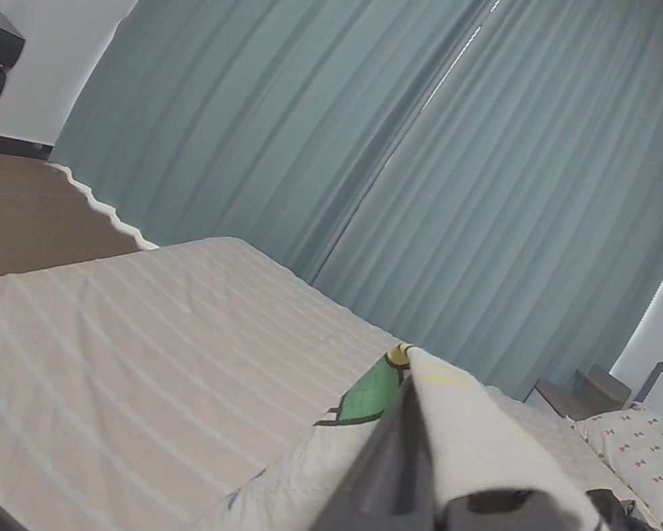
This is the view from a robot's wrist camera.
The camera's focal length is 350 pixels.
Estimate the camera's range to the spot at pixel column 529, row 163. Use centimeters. 141.8 centimeters
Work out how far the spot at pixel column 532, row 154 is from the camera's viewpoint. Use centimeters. 140.8 centimeters
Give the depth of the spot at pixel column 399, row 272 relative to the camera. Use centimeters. 159.7 centimeters
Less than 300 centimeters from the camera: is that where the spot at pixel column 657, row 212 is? yes
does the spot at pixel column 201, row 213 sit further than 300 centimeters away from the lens no
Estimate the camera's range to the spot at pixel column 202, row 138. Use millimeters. 1654 millimeters
